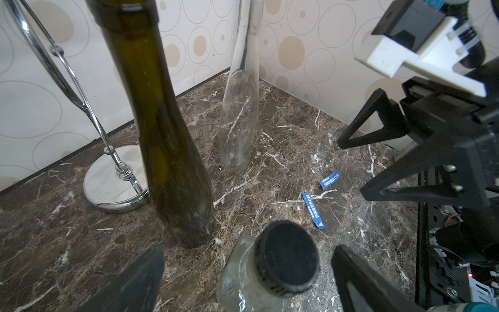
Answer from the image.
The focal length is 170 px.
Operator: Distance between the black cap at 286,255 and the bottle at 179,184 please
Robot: Close to 12.7 centimetres.
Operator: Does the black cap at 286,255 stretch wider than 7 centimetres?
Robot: no
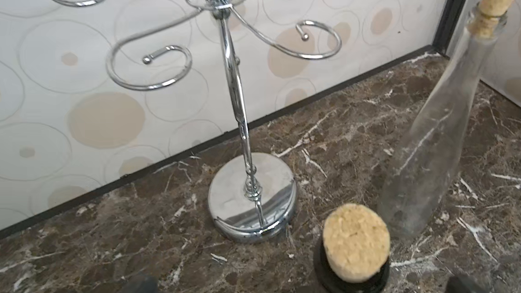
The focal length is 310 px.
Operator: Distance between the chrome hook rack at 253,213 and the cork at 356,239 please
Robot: Close to 38.0 centimetres.
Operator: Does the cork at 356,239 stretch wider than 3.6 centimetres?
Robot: no
